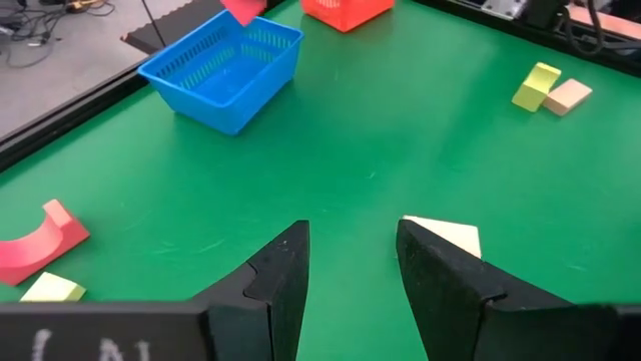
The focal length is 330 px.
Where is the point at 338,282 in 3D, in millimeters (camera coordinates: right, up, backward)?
(12, -79, -260)

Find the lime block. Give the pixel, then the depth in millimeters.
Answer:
[52,291], 228 millimeters

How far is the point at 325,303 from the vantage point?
25.0 cm

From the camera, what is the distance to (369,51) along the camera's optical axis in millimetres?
455

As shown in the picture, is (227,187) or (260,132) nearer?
(227,187)

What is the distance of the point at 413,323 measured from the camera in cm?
24.4

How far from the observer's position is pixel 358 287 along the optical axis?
0.851ft

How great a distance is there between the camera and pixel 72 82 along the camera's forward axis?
5.147 ft

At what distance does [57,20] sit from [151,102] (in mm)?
2176

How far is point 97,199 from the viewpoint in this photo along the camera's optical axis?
294 mm

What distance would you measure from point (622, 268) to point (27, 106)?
204.0 cm

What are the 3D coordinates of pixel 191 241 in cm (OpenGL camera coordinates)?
(-11.1, -4.9, -27.5)

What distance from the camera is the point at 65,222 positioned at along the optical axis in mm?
248

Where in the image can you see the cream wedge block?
(452, 236)

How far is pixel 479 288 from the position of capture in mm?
62

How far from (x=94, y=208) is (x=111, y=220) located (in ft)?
0.074

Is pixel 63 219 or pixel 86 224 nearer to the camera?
pixel 63 219

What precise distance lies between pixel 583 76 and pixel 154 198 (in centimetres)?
55.7

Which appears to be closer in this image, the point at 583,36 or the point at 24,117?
the point at 583,36
